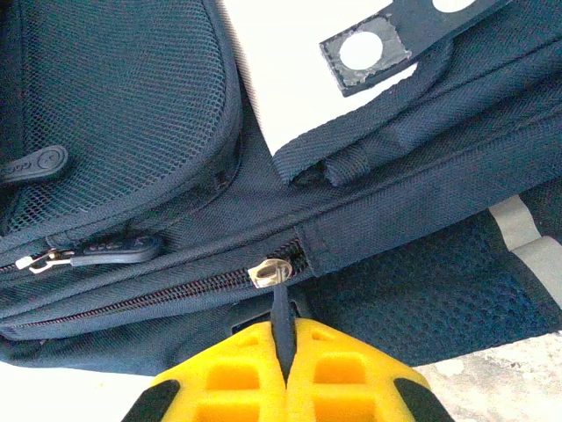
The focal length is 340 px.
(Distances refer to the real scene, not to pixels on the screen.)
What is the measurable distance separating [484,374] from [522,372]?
1.4 centimetres

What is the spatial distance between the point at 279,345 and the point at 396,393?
0.028 m

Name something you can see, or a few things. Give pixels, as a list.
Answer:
- silver slider (268, 273)
- mesh pocket (113, 97)

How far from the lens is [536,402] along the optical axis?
0.436ft

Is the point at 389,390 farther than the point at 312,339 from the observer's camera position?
No

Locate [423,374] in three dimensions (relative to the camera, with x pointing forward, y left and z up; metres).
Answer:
(0.152, -0.063, -0.073)

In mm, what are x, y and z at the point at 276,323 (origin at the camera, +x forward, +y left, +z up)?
(84, 2, -28)

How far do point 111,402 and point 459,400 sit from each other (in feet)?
0.709

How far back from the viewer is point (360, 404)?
2.31 inches

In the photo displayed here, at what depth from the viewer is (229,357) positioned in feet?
0.237

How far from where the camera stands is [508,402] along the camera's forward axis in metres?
0.137

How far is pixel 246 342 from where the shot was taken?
7.9 centimetres

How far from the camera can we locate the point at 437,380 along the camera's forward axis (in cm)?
14.9

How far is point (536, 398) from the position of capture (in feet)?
0.437

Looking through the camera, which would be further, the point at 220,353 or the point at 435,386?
the point at 435,386

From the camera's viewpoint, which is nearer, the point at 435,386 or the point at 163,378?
the point at 163,378

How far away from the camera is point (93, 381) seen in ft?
0.793
